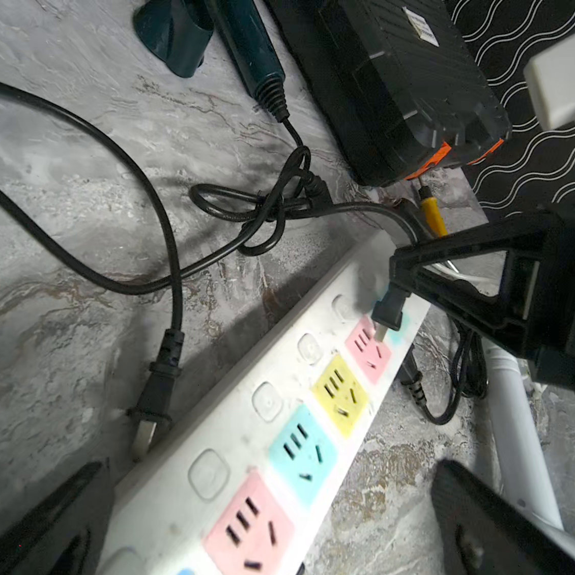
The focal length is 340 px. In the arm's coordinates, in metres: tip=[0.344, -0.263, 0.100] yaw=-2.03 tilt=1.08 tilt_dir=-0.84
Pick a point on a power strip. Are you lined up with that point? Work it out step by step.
Power strip: at (222, 507)
Going straight down, the gripper lands at: (198, 483)
Error right in the picture ≈ 0.011 m
Error up in the picture ≈ -0.008 m
Picture right, in the arm's axes = (cos(yaw), sin(yaw)) = (cos(-2.03), sin(-2.03)) = (-0.443, -0.896)
Picture up, in the arm's axes = (-sin(yaw), cos(yaw)) = (0.896, -0.443)
Move = error right × picture right + error up × picture up = 0.011 × (-0.443, -0.896) + (-0.008) × (0.896, -0.443) = (-0.012, -0.006) m
New position = tip + move = (0.344, -0.263) + (-0.012, -0.006) = (0.332, -0.269) m
Length of the move = √((-0.012)² + (-0.006)²) = 0.013 m
Lined up (within 0.02 m)? 0.013 < 0.02, so yes
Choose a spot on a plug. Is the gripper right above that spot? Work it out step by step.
Plug: at (151, 408)
Going straight down, the gripper lands at: (198, 483)
Error right in the picture ≈ -0.018 m
Error up in the picture ≈ 0.027 m
Picture right, in the arm's axes = (cos(yaw), sin(yaw)) = (cos(-2.03), sin(-2.03)) = (-0.443, -0.896)
Picture up, in the arm's axes = (-sin(yaw), cos(yaw)) = (0.896, -0.443)
Move = error right × picture right + error up × picture up = -0.018 × (-0.443, -0.896) + 0.027 × (0.896, -0.443) = (0.032, 0.004) m
New position = tip + move = (0.344, -0.263) + (0.032, 0.004) = (0.376, -0.259) m
Length of the move = √(0.032² + 0.004²) = 0.032 m
Lined up (within 0.02 m)? 0.032 ≥ 0.02, so no
